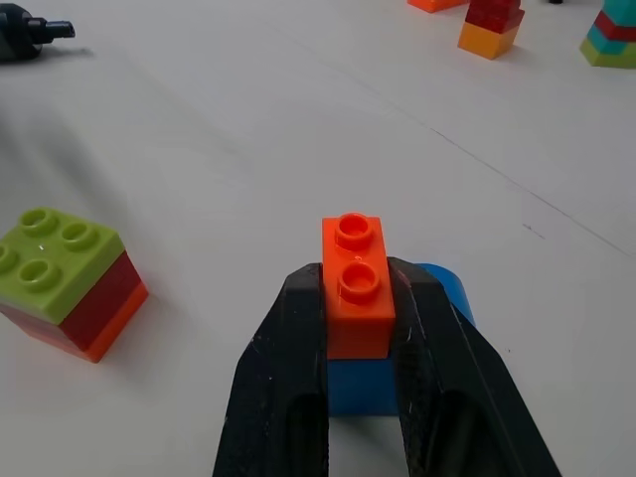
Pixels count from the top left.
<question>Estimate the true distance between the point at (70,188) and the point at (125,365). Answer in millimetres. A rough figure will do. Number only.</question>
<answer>105</answer>
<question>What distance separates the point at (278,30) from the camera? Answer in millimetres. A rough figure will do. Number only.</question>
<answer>334</answer>
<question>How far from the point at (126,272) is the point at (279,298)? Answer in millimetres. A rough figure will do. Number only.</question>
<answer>88</answer>
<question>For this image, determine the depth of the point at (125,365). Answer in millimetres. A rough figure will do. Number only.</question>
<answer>140</answer>
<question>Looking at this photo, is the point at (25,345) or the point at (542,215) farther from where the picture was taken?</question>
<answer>point at (542,215)</answer>
